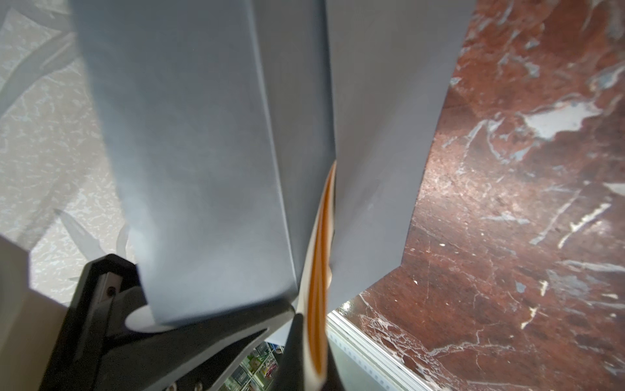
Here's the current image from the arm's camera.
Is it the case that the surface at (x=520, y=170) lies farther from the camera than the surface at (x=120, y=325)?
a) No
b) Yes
b
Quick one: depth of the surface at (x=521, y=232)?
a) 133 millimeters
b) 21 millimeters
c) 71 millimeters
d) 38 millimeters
a
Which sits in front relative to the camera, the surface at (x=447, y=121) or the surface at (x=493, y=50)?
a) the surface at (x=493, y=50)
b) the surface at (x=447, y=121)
a
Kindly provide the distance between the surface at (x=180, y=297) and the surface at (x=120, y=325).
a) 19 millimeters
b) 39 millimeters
b
